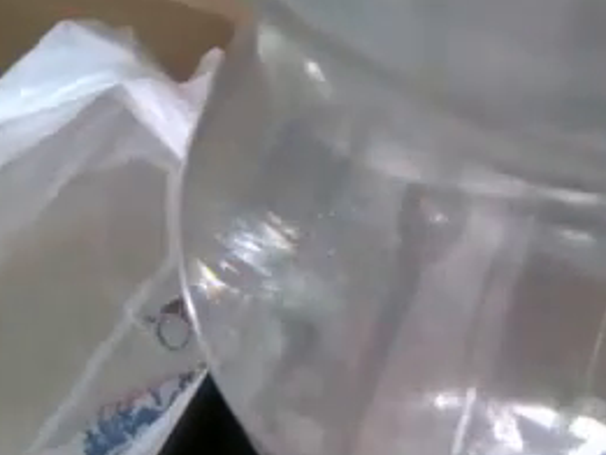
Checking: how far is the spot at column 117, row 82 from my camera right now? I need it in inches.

Depth: 18.0 inches.

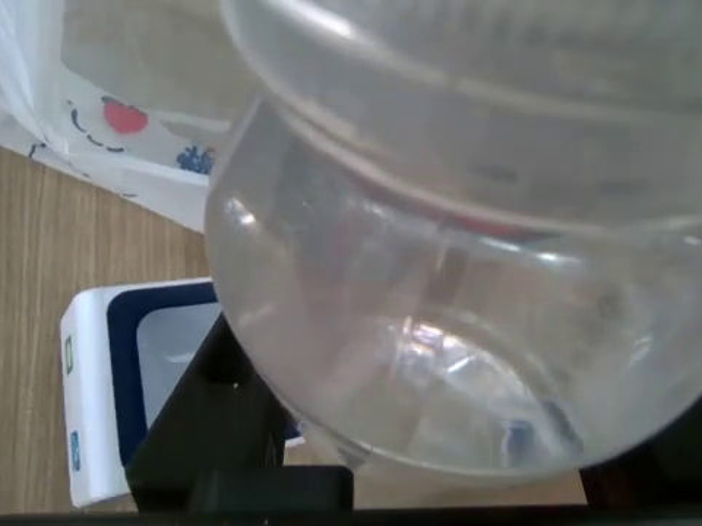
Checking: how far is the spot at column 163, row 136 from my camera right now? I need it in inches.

Depth: 13.3 inches.

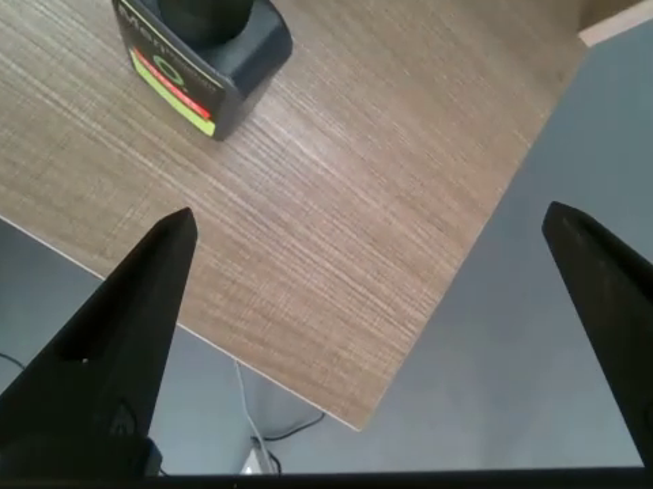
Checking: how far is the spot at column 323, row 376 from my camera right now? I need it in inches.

Depth: 10.8 inches.

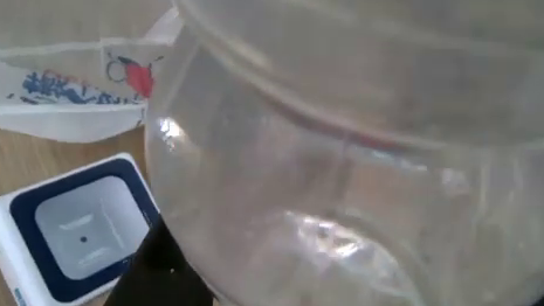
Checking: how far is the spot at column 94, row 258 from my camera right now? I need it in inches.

Depth: 11.3 inches.

